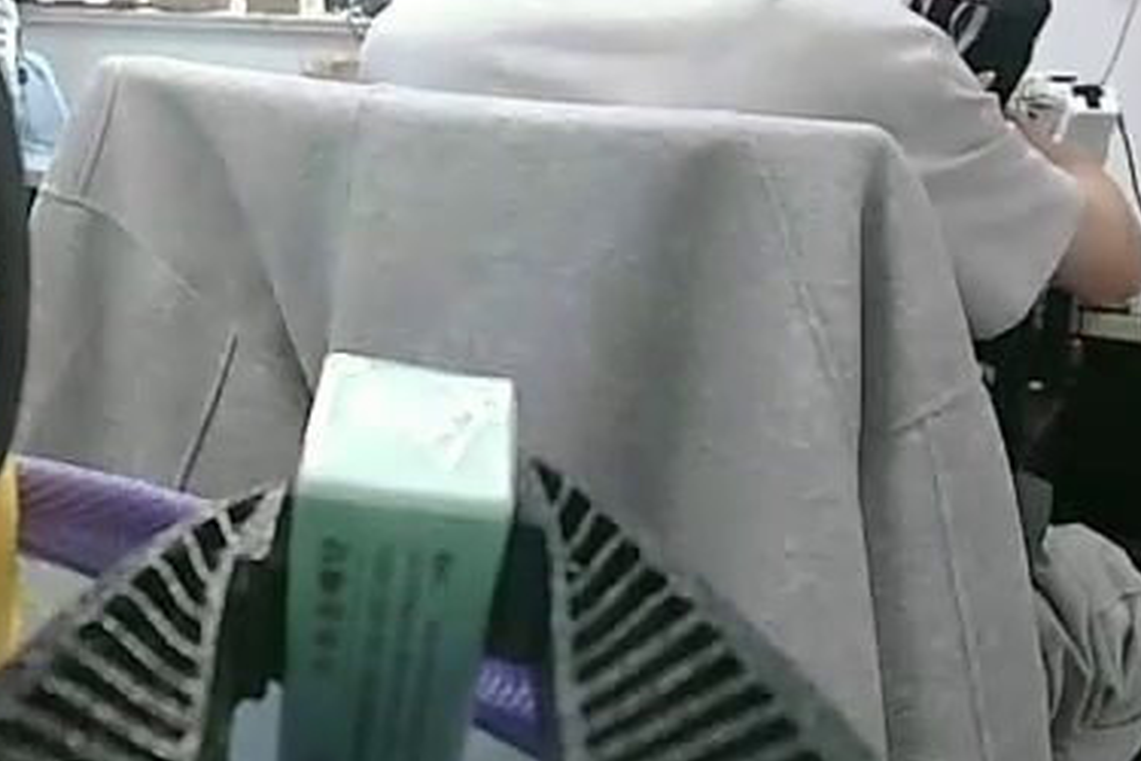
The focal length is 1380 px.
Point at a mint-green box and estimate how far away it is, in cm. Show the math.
Location: (400, 598)
Opposite edges: (287, 573), (491, 607)
Size in the image = sqrt((491 - 287)**2 + (607 - 573)**2) = 207 px
Real size ~ 1.9 cm
Depth = focal length * real size / size in the image = 1380 * 1.9 / 207 = 12.7 cm
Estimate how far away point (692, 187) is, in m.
0.607
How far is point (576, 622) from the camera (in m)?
0.106
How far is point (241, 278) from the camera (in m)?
0.739
